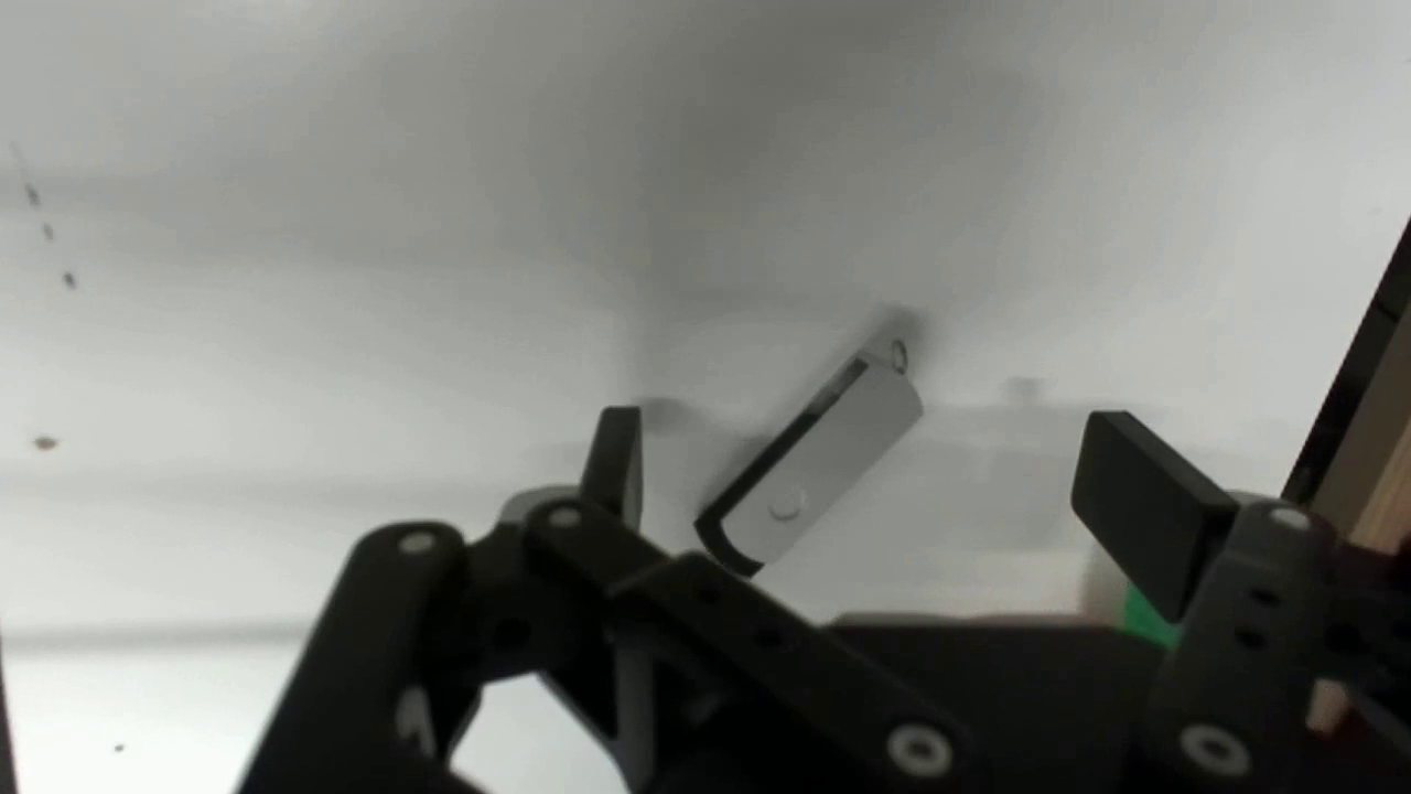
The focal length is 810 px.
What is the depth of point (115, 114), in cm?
12.1
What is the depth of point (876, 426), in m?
0.17
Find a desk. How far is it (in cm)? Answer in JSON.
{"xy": [1370, 441], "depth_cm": 35.6}
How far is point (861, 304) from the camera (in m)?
0.17
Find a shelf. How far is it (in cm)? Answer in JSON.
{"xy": [332, 364], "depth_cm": 14.3}
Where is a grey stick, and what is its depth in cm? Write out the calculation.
Location: (821, 469)
Edges: (792, 421), (856, 483)
Size in pixels = sqrt((856 - 792)^2 + (483 - 421)^2) = 89 px
True size ≈ 2.0 cm
Depth = focal length * true size / size in pixels = 810 * 2.0 / 89 = 18.2 cm
